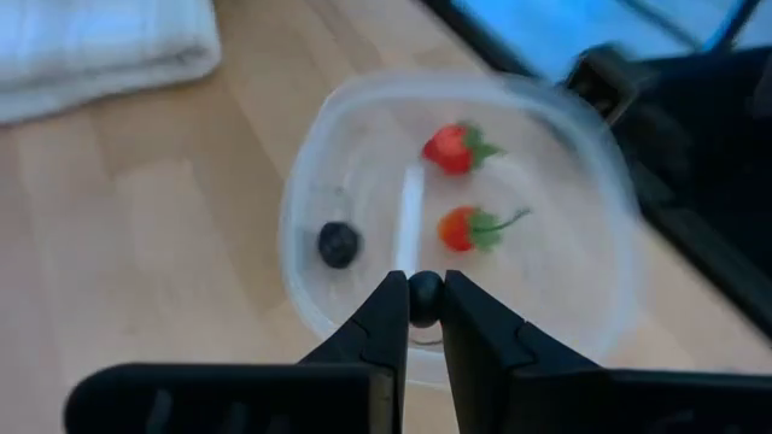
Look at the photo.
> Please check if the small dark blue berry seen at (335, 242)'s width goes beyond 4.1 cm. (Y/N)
N
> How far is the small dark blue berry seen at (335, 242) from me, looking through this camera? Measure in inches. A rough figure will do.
Maybe 8 in.
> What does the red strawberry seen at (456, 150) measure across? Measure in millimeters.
Just about 34 mm.
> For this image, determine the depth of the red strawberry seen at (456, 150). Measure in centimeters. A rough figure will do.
Around 24 cm.
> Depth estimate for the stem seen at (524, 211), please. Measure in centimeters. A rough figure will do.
Close to 24 cm.
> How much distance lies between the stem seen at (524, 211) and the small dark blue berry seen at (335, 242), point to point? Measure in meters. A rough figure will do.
I get 0.12 m.
